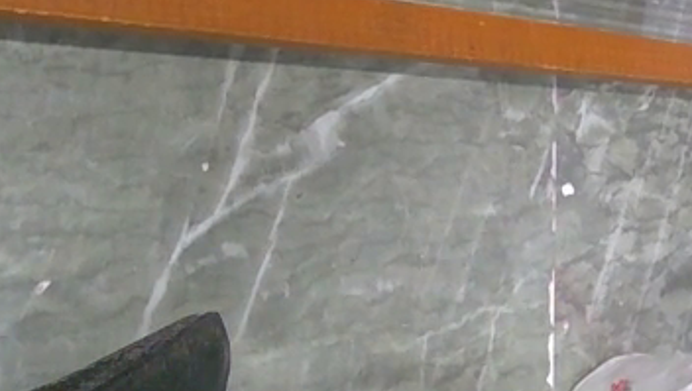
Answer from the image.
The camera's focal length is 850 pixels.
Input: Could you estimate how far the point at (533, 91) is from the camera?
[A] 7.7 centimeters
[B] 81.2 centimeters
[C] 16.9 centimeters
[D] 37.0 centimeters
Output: [D]
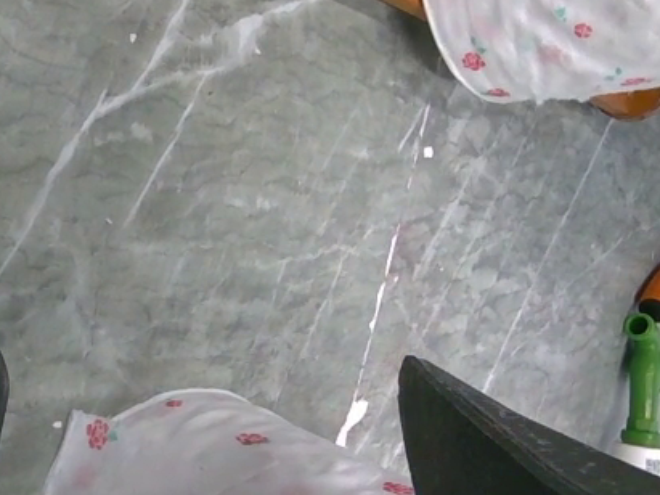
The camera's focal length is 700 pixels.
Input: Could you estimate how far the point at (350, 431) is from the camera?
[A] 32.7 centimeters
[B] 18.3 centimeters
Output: [A]
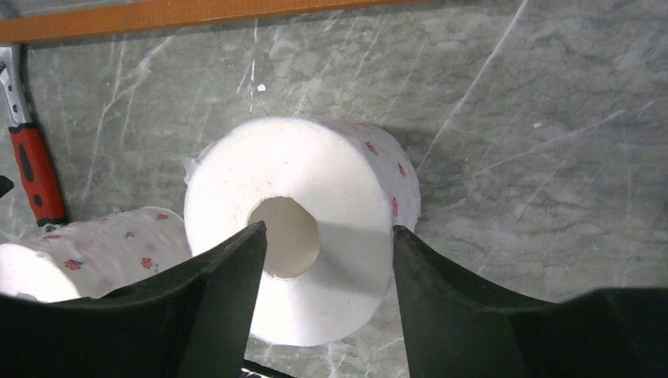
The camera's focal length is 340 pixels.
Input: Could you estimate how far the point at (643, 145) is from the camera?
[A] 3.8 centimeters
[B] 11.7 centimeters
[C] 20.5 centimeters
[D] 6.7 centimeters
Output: [C]
